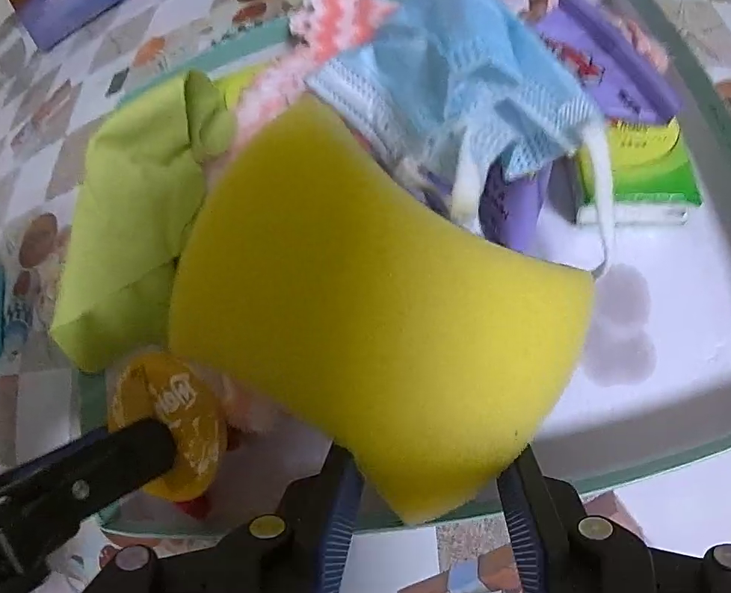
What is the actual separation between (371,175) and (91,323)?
149 millimetres

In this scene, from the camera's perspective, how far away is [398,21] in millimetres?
141

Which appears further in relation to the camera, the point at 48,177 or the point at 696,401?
the point at 48,177

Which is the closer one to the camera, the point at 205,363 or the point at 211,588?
the point at 211,588

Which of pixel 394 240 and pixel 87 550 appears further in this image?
pixel 87 550

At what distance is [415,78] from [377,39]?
0.097 ft

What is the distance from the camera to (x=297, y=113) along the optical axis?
0.353ft

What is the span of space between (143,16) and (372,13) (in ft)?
0.88

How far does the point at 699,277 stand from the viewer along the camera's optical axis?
5.62 inches

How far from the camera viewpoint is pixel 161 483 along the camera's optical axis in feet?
0.45

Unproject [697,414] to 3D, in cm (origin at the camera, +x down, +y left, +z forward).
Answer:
(4.2, -11.9, 13.1)

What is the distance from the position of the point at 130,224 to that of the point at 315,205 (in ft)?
0.36

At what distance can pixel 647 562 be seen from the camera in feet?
0.19

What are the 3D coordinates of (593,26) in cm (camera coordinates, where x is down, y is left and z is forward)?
(-9.2, -7.2, 12.0)

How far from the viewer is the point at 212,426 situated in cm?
14.1

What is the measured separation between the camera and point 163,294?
0.18 m

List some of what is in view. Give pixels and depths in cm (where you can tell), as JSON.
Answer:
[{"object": "light blue mesh cloth", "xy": [469, 63]}, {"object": "yellow sponge", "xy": [372, 302], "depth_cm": 9.5}, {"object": "green box", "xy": [641, 168], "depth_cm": 13.8}]

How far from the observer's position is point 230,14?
10.59 inches
